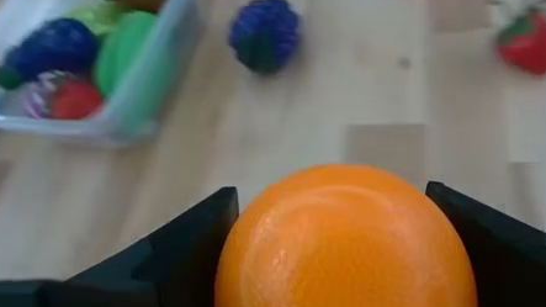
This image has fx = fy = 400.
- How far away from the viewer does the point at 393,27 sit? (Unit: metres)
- 0.281 m
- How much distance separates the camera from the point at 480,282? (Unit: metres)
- 0.077 m
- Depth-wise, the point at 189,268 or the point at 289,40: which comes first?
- the point at 189,268
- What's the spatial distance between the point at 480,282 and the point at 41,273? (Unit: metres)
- 0.275 m
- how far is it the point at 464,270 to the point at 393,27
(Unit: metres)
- 0.242 m
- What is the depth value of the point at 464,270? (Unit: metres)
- 0.072 m
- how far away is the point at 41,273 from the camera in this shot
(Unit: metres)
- 0.268 m
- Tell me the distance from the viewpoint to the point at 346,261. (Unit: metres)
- 0.069 m
